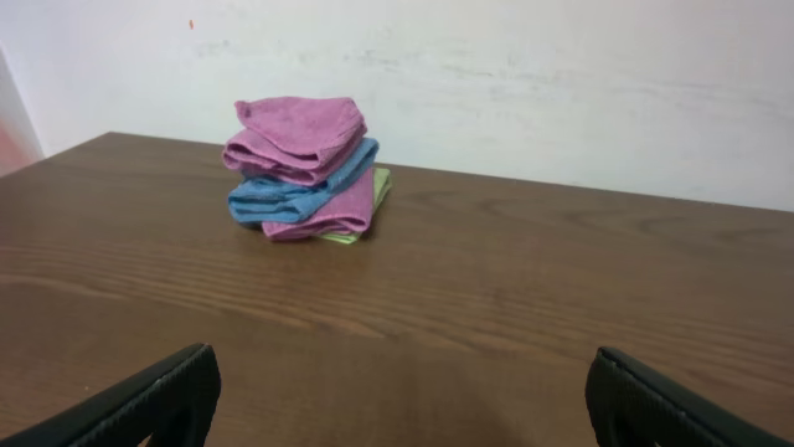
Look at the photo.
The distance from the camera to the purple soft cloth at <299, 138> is 0.401 metres.
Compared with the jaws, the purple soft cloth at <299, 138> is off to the left.
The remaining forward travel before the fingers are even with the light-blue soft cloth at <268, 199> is 0.304 metres.
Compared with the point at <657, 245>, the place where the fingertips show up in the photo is lower.
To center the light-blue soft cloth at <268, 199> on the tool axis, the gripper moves 0.132 metres left and 0.084 metres down.
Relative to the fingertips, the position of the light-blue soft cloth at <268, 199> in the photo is higher.
